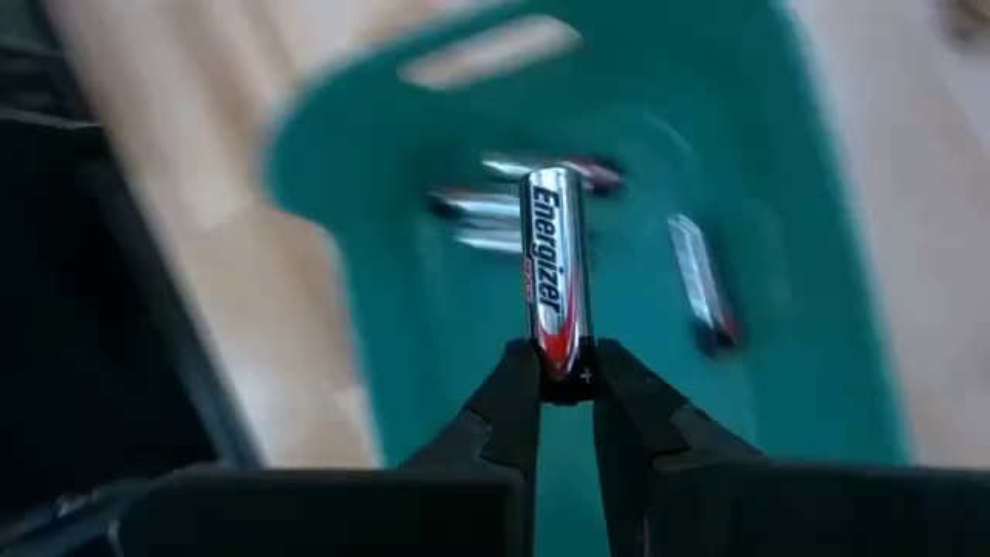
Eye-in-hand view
longest side of the silvery Energizer battery at pixel (554, 256): 2 inches
the silvery Energizer battery at pixel (554, 256) vs the silver battery at pixel (716, 327) nearer: The silvery Energizer battery
